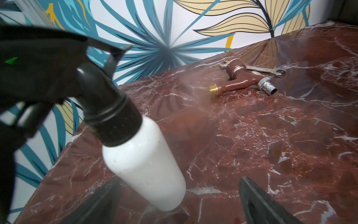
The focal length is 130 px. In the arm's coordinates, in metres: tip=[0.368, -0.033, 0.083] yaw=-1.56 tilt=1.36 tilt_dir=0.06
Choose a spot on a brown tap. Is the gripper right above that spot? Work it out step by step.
Brown tap: pixel (238, 81)
Where the gripper would land: (193, 212)
Gap right in the picture ≈ 0.114 m
Gap up in the picture ≈ 0.190 m
Picture right, in the arm's axes = (cos(yaw), sin(yaw)) = (cos(-1.56), sin(-1.56)) = (0.011, -1.000)
Picture up, in the arm's axes = (-sin(yaw), cos(yaw)) = (1.000, 0.011)
Move = gap right × picture right + gap up × picture up = 0.114 × (0.011, -1.000) + 0.190 × (1.000, 0.011) = (0.191, -0.112) m
New position = tip + move = (0.368, -0.033) + (0.191, -0.112) = (0.559, -0.145) m
Distance to move = √(0.191² + (-0.112)²) = 0.221 m
Lined up (within 0.02 m)? 0.221 ≥ 0.02, so no
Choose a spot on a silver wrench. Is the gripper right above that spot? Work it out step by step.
Silver wrench: pixel (257, 68)
Where the gripper would land: (193, 212)
Gap right in the picture ≈ 0.177 m
Gap up in the picture ≈ 0.245 m
Picture right, in the arm's axes = (cos(yaw), sin(yaw)) = (cos(-1.56), sin(-1.56)) = (0.011, -1.000)
Picture up, in the arm's axes = (-sin(yaw), cos(yaw)) = (1.000, 0.011)
Move = gap right × picture right + gap up × picture up = 0.177 × (0.011, -1.000) + 0.245 × (1.000, 0.011) = (0.247, -0.174) m
New position = tip + move = (0.368, -0.033) + (0.247, -0.174) = (0.615, -0.207) m
Distance to move = √(0.247² + (-0.174)²) = 0.302 m
Lined up (within 0.02 m)? 0.302 ≥ 0.02, so no
